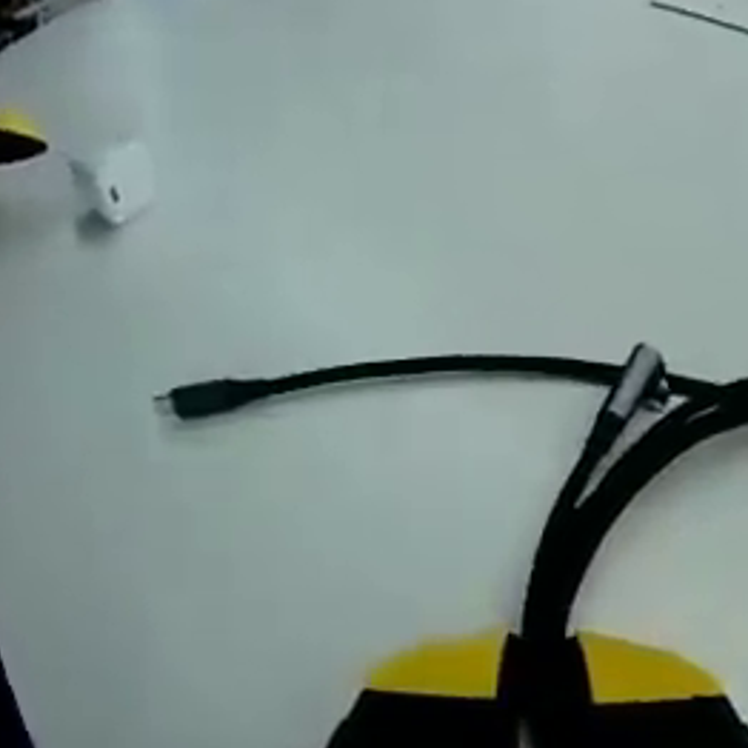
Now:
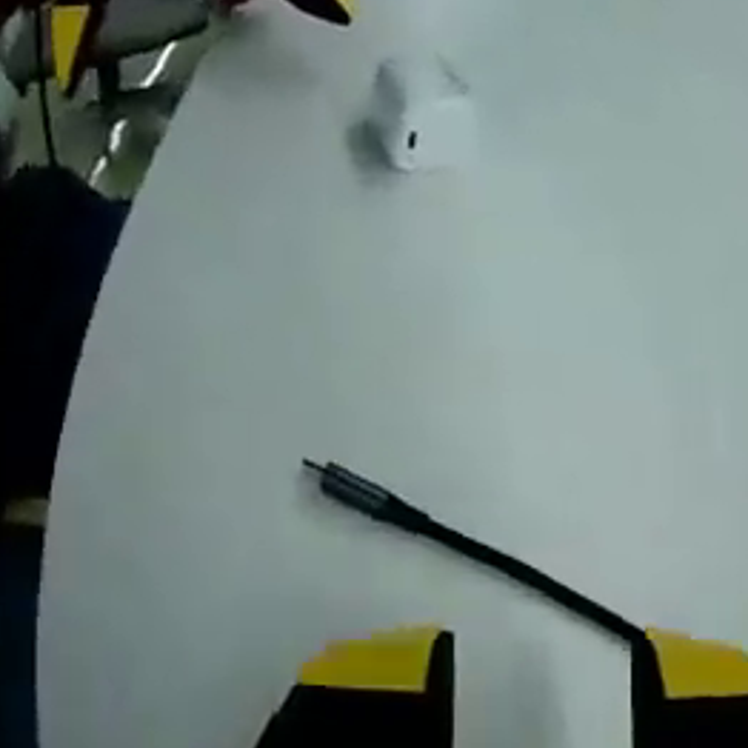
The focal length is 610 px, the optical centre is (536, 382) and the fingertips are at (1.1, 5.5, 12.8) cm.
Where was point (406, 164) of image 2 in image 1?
[119, 216]
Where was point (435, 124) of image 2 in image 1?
[123, 172]
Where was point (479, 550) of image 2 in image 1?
[319, 376]
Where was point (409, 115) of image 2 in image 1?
[101, 178]
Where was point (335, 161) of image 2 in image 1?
[79, 248]
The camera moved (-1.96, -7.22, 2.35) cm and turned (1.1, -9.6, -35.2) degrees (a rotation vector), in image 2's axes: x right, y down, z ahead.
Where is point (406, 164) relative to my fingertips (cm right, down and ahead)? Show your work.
Same point in image 1: (119, 216)
Lens distortion: too large to triangulate
Estimated depth ≈ 24.4 cm
Right of the camera ≈ -5.5 cm
Down from the camera ≈ -9.3 cm
From the fingertips = (right, down, depth) - fingertips = (-5.5, -9.3, 24.4) - (1.1, 5.5, 12.8) = (-6.6, -14.8, 11.6) cm
Between the fingers? no
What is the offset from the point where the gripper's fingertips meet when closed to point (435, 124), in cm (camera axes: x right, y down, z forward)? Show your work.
Same point in image 1: (123, 172)
Lens distortion: too large to triangulate
Estimated depth ≈ 23.4 cm
Right of the camera ≈ -4.2 cm
Down from the camera ≈ -10.7 cm
From the fingertips = (right, down, depth) - fingertips = (-4.2, -10.7, 23.4) - (1.1, 5.5, 12.8) = (-5.3, -16.2, 10.6) cm
Between the fingers? no
